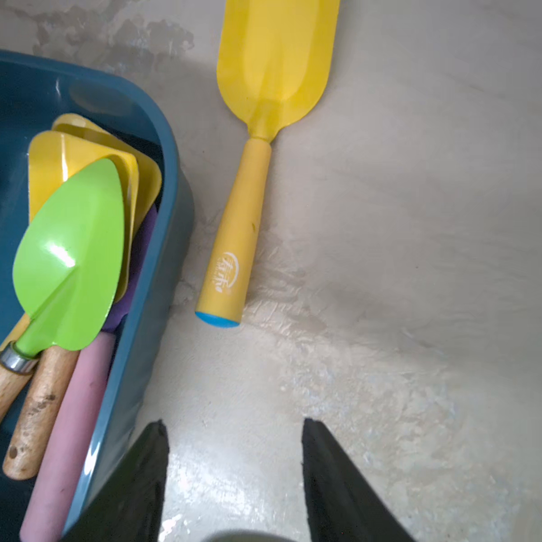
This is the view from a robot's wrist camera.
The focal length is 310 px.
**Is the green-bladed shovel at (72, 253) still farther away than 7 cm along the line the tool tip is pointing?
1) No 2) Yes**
2) Yes

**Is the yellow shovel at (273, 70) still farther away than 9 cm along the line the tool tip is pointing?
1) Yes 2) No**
1) Yes

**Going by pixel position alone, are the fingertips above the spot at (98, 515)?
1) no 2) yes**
2) yes

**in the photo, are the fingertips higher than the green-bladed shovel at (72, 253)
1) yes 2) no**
2) no

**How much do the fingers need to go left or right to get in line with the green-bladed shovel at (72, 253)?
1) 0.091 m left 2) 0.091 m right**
1) 0.091 m left

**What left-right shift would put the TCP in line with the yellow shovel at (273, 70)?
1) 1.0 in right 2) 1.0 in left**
1) 1.0 in right

